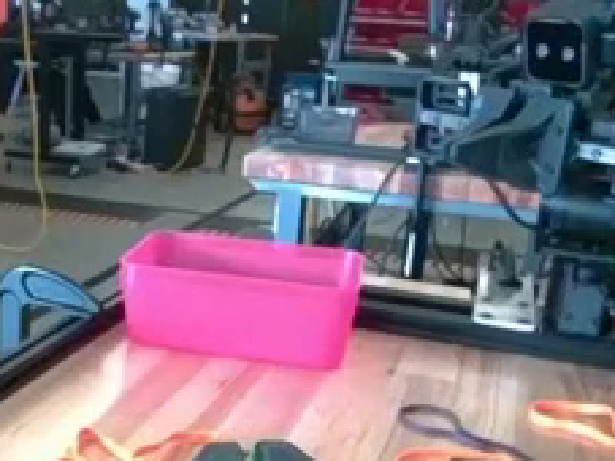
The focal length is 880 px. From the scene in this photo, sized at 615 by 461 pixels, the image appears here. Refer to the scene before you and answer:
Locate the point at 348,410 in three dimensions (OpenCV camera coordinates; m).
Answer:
(0.027, 0.123, 0.598)

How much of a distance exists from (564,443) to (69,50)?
5088 millimetres

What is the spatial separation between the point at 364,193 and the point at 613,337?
1.12 meters

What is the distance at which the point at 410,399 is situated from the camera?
627mm

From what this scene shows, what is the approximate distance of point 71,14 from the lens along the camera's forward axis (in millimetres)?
5165

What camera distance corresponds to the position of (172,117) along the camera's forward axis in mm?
5458

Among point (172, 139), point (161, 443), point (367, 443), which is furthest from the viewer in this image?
point (172, 139)

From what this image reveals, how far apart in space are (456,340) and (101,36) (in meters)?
4.74

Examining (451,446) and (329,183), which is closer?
(451,446)

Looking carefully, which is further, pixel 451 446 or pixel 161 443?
pixel 451 446

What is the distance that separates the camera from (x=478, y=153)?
57.4 cm

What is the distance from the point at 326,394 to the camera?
621 mm

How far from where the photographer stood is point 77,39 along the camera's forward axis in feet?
16.72

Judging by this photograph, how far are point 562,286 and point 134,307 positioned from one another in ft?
1.15

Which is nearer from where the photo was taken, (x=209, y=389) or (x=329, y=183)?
(x=209, y=389)

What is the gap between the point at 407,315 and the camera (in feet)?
2.53

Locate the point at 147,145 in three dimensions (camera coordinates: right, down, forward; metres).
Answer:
(-1.012, -0.531, 5.528)

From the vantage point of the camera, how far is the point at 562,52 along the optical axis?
1.984 feet

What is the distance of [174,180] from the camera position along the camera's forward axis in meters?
5.58

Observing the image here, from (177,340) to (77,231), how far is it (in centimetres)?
396.9

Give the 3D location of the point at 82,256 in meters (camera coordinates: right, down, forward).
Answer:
(-1.057, 0.118, 4.043)

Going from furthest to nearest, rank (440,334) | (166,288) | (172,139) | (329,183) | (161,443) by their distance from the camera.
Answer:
(172,139) > (329,183) > (440,334) > (166,288) > (161,443)

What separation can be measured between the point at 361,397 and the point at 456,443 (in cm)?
8.3
